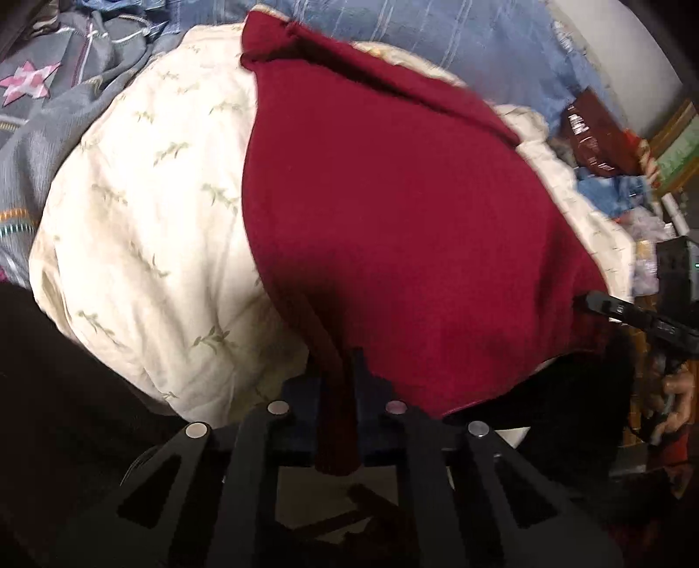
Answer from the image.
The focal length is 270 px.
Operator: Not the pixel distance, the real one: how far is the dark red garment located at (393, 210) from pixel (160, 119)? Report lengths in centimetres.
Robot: 17.4 cm
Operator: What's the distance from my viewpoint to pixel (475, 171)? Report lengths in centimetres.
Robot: 18.4 cm
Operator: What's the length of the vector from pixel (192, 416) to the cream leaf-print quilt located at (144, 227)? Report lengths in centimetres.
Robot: 10.5 cm
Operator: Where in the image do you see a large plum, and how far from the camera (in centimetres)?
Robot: No large plum in view, so I can't say.
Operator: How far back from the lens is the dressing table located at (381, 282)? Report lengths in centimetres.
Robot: There isn't a dressing table in this view.
